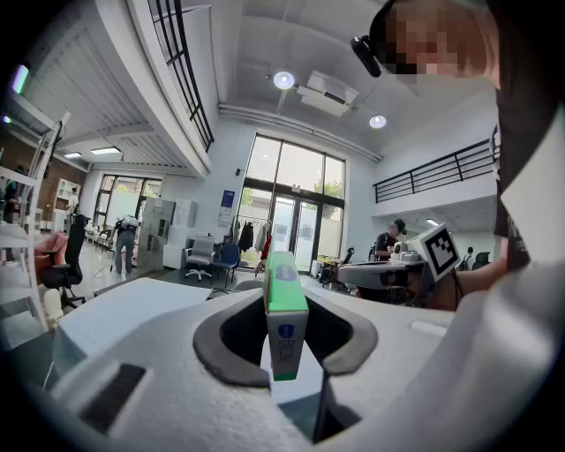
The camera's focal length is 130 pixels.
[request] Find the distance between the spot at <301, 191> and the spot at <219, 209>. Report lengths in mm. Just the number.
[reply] 2595
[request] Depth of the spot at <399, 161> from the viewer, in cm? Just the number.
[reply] 353.4
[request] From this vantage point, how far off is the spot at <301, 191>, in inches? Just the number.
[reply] 168.9
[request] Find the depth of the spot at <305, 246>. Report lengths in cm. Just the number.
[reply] 424.0
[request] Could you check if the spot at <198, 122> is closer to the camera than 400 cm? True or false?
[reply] True
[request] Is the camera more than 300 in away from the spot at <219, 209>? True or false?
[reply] False
